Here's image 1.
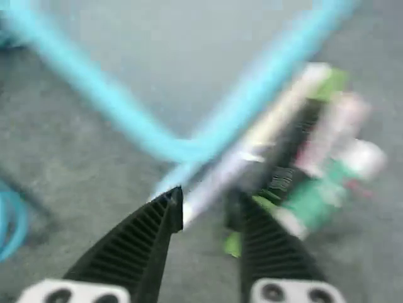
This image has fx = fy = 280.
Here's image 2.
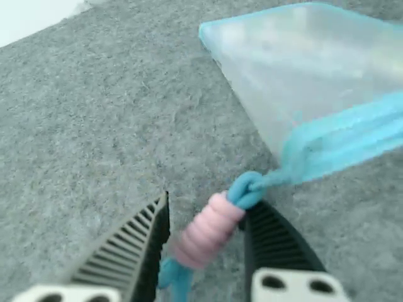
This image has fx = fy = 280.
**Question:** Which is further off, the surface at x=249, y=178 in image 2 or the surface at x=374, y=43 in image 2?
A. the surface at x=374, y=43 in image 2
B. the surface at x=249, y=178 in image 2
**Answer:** A

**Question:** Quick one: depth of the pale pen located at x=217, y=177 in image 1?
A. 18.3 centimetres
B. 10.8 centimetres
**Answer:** A

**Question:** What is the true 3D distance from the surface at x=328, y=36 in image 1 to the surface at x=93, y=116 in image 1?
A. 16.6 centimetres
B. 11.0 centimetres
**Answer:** A

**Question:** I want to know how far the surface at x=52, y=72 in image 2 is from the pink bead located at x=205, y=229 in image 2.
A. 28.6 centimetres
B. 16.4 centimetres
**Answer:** A

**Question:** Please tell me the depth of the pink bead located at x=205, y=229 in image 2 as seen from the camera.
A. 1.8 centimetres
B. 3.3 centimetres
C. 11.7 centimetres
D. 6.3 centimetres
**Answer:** C

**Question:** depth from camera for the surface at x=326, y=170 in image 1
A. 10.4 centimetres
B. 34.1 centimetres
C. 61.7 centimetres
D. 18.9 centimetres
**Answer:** D

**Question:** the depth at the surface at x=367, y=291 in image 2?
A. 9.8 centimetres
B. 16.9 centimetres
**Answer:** B

